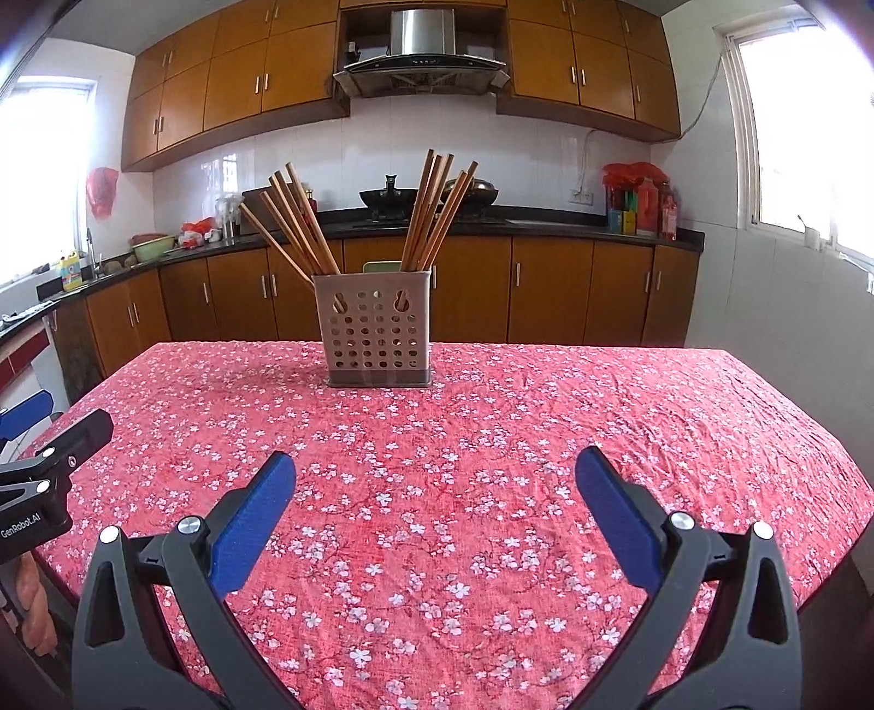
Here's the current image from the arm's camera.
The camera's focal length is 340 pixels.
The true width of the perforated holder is 12.8 cm.
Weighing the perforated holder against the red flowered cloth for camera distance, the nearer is the red flowered cloth.
